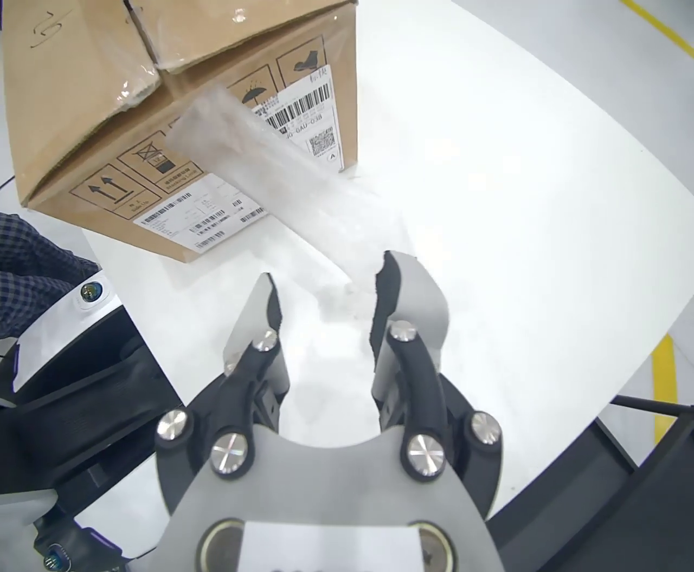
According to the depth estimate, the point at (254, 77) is 15 centimeters from the camera.
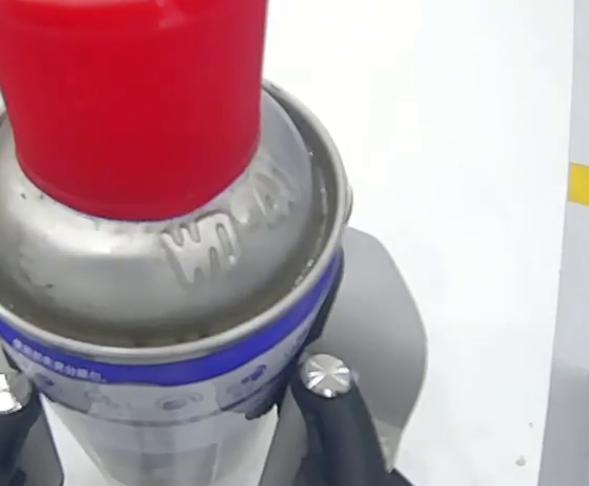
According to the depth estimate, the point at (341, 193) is 8 centimeters from the camera.
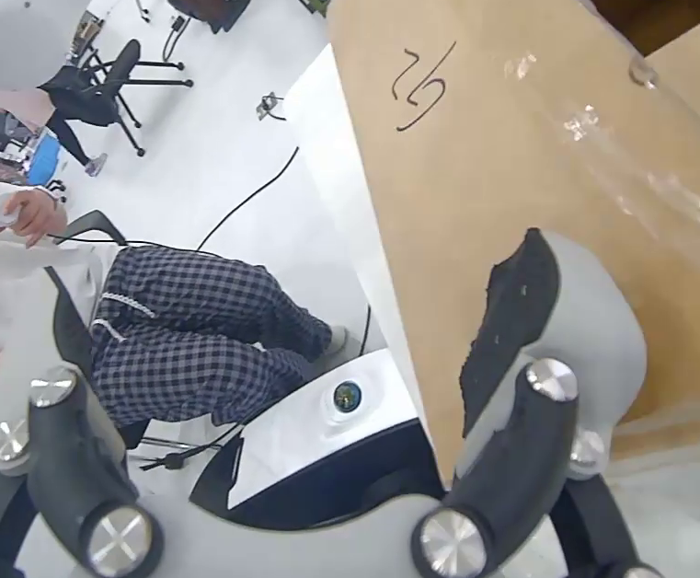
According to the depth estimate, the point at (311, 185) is 154 centimeters from the camera.
